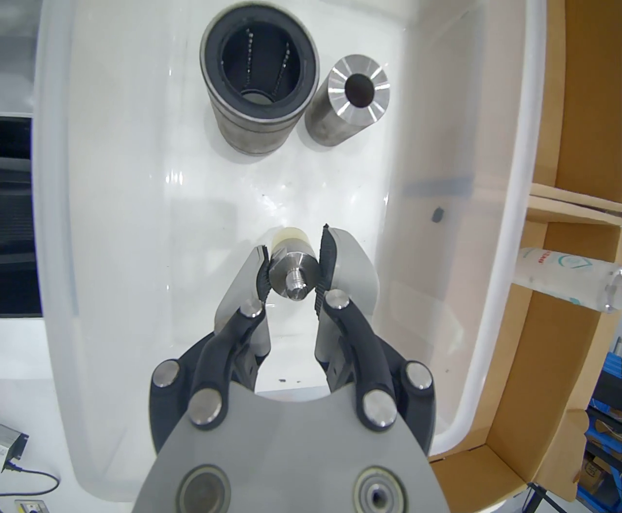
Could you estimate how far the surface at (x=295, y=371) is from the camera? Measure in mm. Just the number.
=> 208
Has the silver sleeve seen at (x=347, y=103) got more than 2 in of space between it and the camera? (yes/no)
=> Yes
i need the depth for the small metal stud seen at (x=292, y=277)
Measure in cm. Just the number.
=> 10.8
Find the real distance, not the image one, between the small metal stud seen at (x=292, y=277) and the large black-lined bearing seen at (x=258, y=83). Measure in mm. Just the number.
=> 122
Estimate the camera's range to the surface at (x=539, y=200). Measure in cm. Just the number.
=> 15.1
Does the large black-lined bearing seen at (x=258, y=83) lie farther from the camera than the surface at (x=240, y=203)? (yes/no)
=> No
